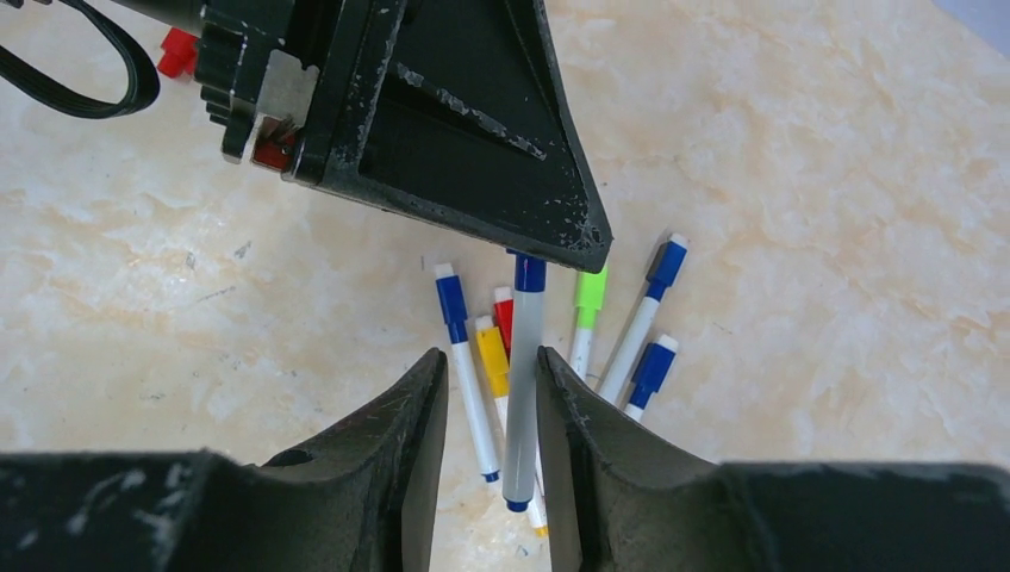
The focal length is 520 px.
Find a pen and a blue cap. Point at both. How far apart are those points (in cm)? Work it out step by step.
Pen: pixel (447, 280), depth: about 25.9 cm
Blue cap: pixel (667, 261), depth: about 27.6 cm
Gap across the image: about 11.7 cm
Depth gap = 27.6 - 25.9 = 1.7 cm
Total distance = sqrt(gap across the image^2 + depth gap^2) = sqrt(11.7^2 + 1.7^2) = 11.8 cm
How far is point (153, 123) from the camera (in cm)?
26.3
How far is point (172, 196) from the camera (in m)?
0.260
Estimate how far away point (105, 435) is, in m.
0.242
